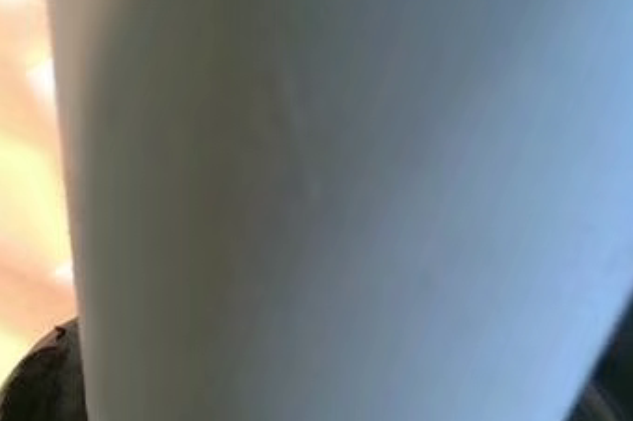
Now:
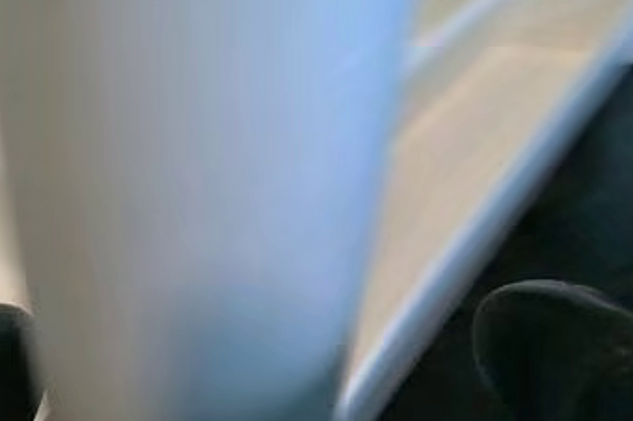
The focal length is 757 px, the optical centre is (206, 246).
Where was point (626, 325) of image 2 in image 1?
on the gripper
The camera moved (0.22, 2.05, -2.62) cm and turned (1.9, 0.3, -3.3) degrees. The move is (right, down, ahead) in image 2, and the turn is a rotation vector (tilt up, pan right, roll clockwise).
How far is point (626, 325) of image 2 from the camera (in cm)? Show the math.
Match in image 1: it moves with the camera, so can't triangulate
Estimated depth ≈ 7.9 cm
